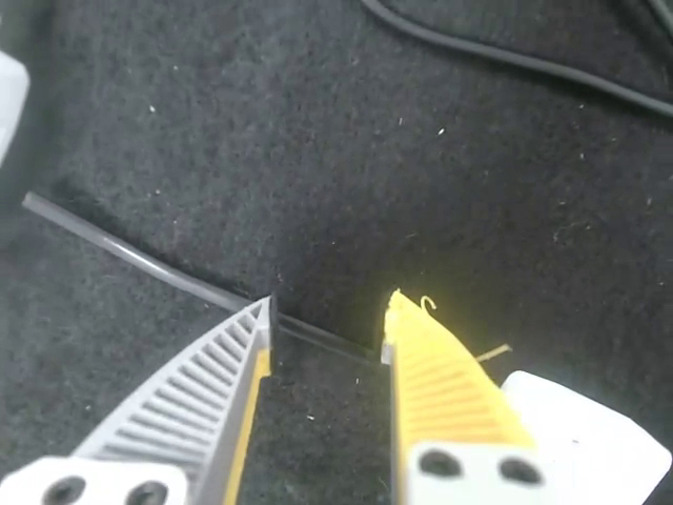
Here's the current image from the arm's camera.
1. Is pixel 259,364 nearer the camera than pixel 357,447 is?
yep
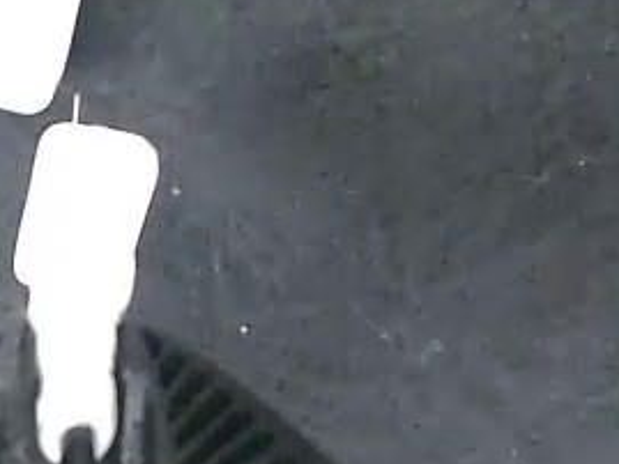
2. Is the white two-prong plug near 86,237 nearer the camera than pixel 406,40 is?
yep
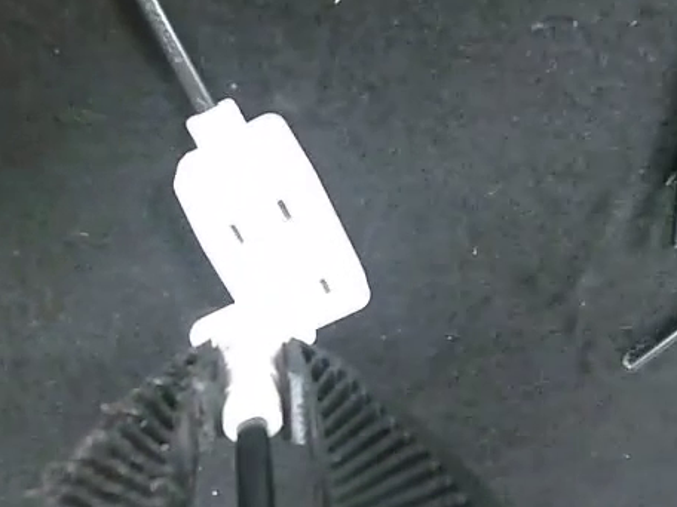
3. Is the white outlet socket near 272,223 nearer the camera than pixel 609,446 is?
yep
